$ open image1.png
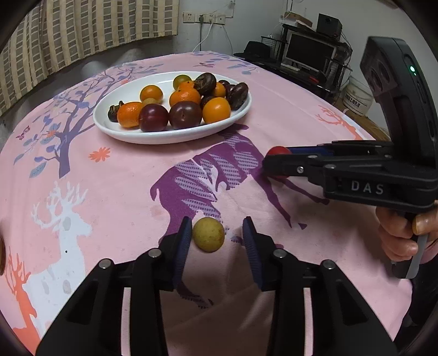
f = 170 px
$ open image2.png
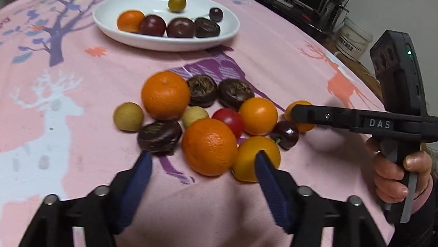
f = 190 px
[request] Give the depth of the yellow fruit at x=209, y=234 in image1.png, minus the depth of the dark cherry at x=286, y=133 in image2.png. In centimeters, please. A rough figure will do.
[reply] -6
